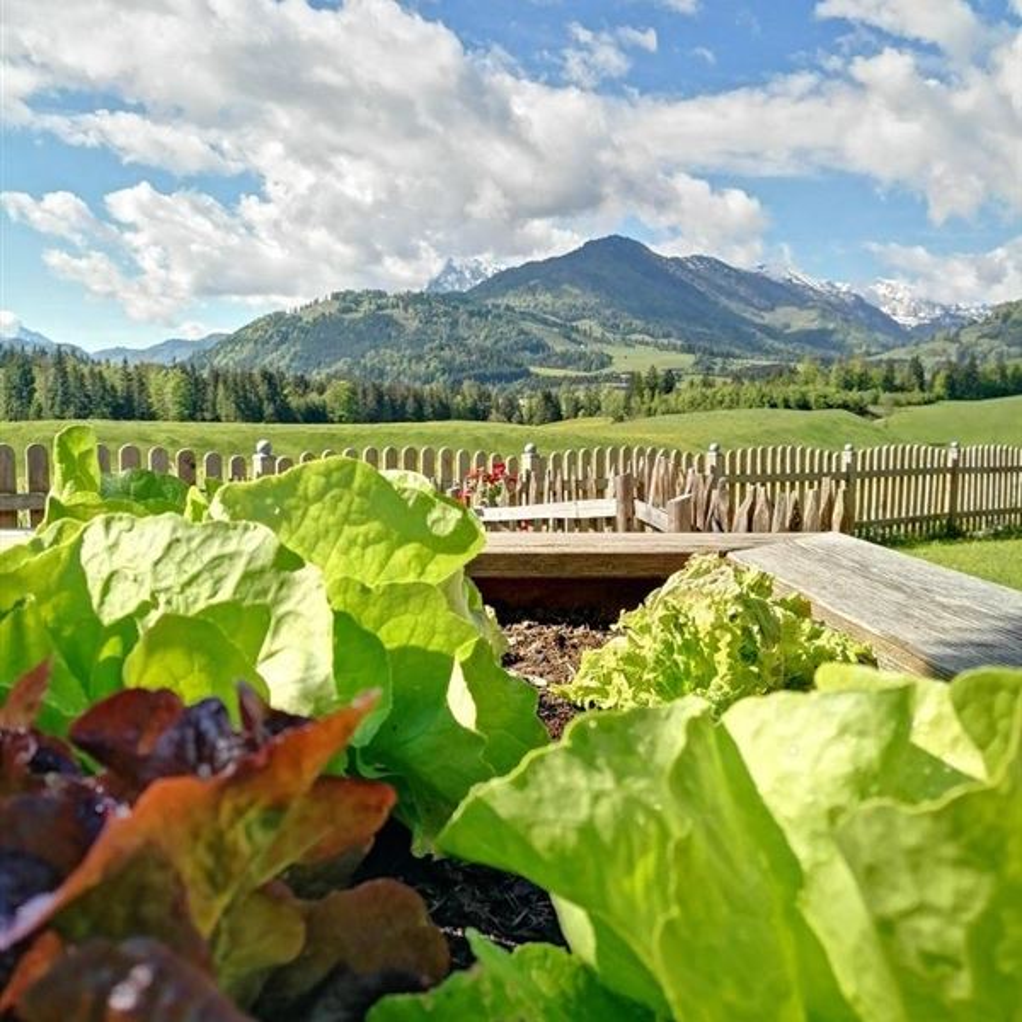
1. Depth of the lettuce leaf at pixel x=402, y=625 from the viewer (centimetres)? A rough figure will do. Leave out the unit.
85
2. Guess how far the large green leaf at pixel x=654, y=859 is from the lens. In centimetres, please. A rough figure will do. Leave out the unit.
66
3. Compared with pixel x=101, y=547, is pixel x=743, y=728 farther from the camera?
nope
